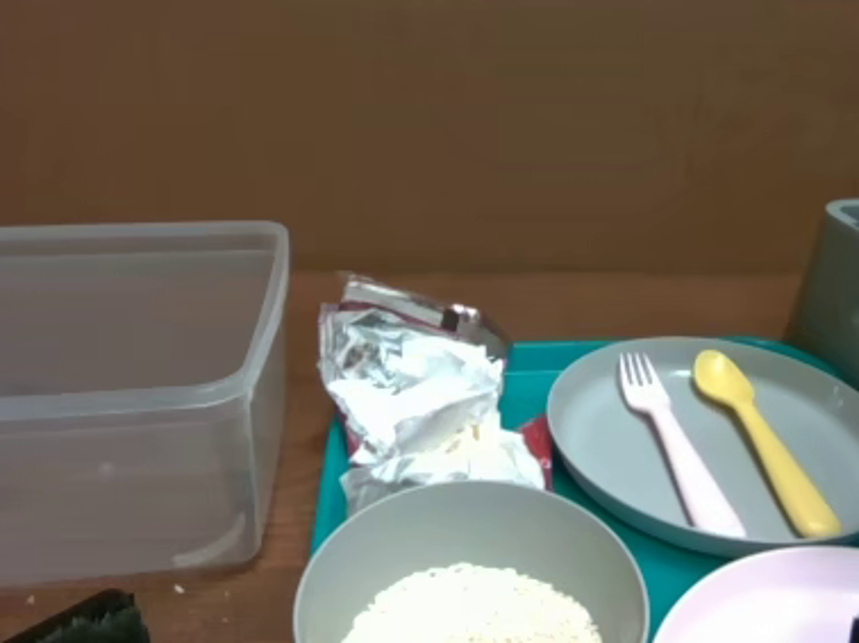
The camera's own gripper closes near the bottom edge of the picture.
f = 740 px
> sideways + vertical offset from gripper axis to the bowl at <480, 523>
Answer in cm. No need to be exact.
left 1cm, down 12cm
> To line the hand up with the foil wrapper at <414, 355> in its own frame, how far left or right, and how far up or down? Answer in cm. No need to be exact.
left 5cm, down 9cm
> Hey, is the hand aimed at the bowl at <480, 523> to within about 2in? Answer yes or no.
no
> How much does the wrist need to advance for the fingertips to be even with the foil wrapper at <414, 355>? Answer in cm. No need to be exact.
approximately 28cm
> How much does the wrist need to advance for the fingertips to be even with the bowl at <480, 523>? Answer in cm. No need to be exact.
approximately 17cm
